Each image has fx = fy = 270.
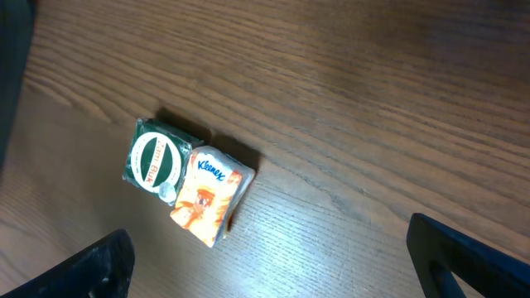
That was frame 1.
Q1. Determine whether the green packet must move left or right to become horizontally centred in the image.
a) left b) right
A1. b) right

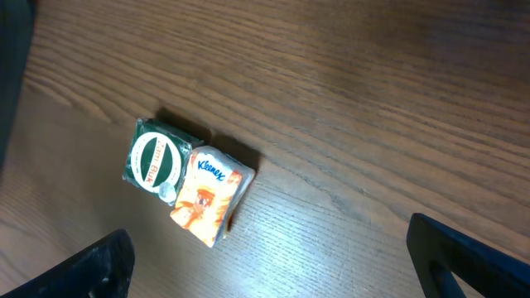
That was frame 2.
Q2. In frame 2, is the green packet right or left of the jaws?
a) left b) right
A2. a) left

